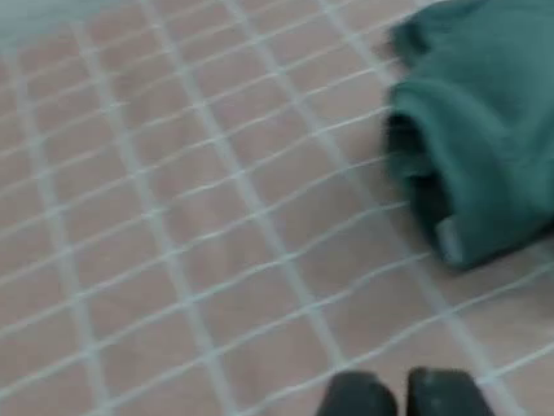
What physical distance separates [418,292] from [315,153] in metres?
0.13

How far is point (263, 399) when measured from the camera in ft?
1.52

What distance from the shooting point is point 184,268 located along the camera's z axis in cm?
54.6

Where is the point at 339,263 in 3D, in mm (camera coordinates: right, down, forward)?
(27, 24, 510)

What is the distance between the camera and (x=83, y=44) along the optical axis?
76.3cm

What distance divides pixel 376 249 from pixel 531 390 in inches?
4.42

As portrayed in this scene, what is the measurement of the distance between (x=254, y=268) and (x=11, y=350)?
11.6cm

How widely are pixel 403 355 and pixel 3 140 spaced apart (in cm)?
33.4

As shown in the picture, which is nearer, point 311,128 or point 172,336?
point 172,336

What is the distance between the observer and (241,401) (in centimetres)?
46.7

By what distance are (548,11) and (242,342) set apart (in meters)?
0.21

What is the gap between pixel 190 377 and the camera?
0.49m

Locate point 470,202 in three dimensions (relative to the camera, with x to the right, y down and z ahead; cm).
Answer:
(7.6, -0.2, 45.5)

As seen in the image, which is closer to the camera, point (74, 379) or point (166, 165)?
point (74, 379)

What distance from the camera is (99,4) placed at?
80.2 centimetres

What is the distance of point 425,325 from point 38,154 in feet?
0.97

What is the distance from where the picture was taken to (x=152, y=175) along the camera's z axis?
0.61m

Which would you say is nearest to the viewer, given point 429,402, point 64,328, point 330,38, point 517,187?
point 429,402

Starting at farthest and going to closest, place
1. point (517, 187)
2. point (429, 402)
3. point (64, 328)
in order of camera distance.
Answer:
1. point (64, 328)
2. point (517, 187)
3. point (429, 402)

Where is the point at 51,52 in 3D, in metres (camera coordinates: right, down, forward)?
(-0.146, -0.101, 0.771)

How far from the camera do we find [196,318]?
51.6 centimetres

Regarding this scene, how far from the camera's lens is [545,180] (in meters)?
0.45

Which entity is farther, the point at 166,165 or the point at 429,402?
the point at 166,165
